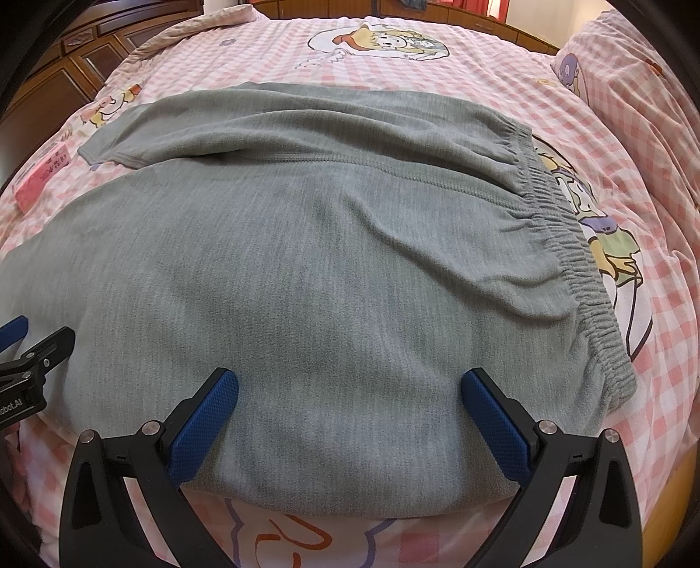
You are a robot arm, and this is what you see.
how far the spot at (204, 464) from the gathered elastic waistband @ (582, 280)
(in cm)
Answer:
Around 20 cm.
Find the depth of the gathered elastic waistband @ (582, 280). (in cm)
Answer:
Depth: 11 cm.
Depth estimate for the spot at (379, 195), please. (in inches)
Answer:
5 in, roughly.
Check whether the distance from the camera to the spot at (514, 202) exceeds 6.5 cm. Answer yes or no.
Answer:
yes
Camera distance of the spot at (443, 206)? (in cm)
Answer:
14 cm from the camera.
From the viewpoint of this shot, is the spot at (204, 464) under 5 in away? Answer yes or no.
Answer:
yes
